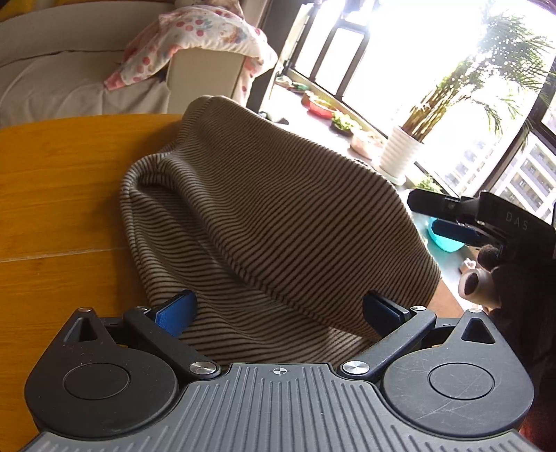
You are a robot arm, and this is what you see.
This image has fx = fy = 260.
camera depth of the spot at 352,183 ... 15.6 centimetres
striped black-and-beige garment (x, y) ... 264,208
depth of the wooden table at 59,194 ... 18.6 centimetres
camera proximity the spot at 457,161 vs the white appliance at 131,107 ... No white appliance visible
